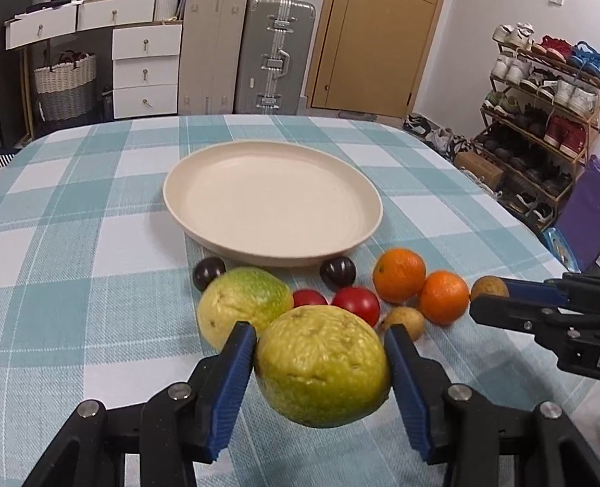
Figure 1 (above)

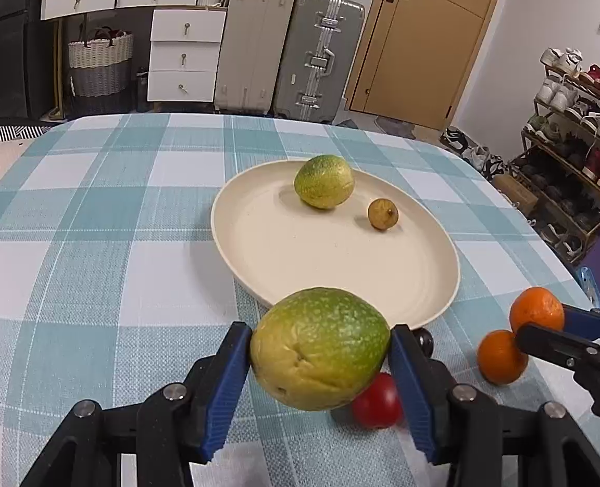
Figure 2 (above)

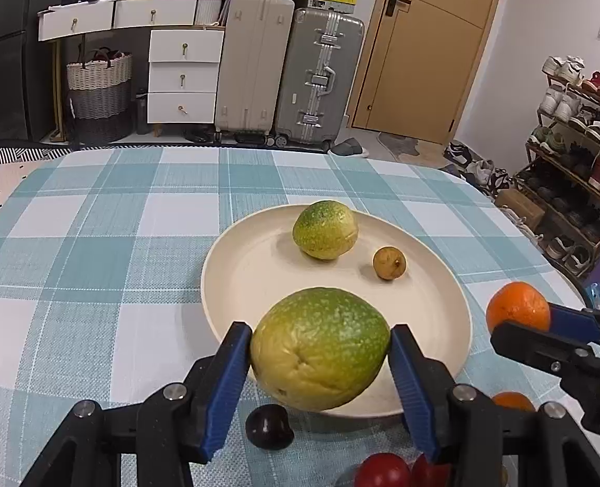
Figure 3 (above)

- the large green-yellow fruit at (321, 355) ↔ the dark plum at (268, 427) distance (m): 0.084
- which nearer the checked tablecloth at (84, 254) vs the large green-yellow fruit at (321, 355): large green-yellow fruit
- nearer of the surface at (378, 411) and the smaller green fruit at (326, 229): surface at (378, 411)
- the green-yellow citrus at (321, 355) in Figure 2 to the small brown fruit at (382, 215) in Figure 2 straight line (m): 0.217
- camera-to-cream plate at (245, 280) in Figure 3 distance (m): 0.250
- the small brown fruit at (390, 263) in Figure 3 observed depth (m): 0.267
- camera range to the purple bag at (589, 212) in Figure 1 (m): 1.061
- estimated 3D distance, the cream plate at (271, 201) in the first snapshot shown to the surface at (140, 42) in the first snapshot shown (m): 1.527
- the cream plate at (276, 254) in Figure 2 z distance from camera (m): 0.251
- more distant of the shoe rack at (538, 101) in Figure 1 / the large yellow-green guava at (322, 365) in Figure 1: shoe rack
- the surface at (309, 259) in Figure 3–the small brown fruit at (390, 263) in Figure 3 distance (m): 0.070
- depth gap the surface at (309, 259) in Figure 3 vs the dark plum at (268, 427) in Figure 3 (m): 0.134
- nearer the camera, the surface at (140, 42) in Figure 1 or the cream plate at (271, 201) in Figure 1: cream plate at (271, 201) in Figure 1
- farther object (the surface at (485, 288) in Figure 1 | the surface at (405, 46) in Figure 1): surface at (405, 46) in Figure 1
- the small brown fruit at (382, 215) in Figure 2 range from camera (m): 0.293
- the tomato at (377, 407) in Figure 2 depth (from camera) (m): 0.151
